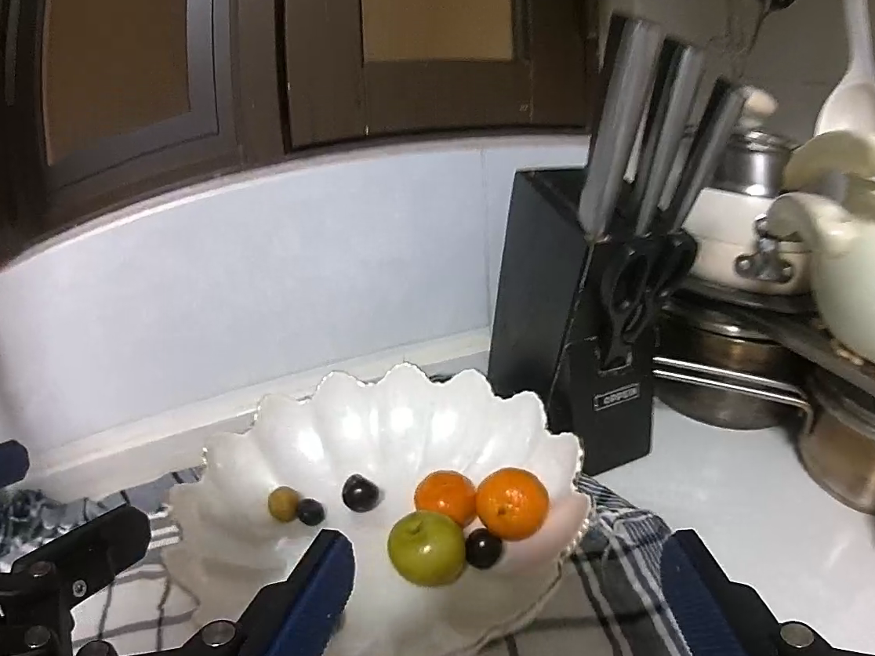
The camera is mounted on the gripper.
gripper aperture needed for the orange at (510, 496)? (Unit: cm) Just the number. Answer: 4.5
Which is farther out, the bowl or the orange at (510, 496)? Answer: bowl
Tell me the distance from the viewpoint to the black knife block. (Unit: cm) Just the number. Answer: 34.2
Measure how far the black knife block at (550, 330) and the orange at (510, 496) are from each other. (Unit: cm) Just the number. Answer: 12.2
